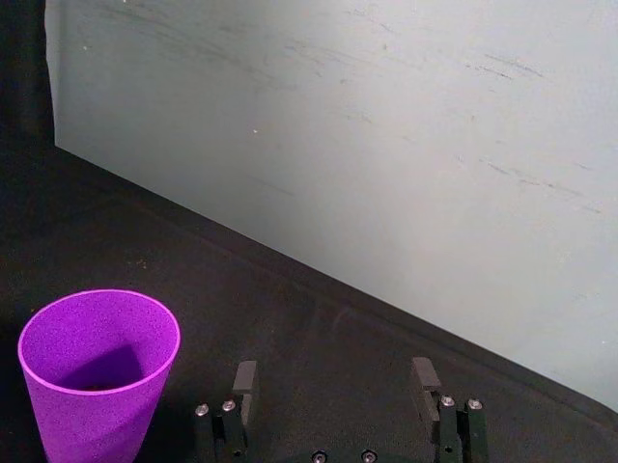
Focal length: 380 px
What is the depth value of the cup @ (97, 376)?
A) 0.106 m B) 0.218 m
B) 0.218 m
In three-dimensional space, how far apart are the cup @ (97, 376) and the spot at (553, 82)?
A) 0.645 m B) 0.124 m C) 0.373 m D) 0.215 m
A) 0.645 m
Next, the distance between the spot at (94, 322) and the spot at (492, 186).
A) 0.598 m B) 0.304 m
A) 0.598 m
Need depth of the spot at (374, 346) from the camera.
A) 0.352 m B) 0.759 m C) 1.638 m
A) 0.352 m
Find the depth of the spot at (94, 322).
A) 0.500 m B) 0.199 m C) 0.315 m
B) 0.199 m
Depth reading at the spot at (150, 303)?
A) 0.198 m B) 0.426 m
A) 0.198 m
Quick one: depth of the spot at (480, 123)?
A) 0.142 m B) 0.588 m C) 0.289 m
B) 0.588 m
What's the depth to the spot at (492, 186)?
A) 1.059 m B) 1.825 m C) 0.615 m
C) 0.615 m
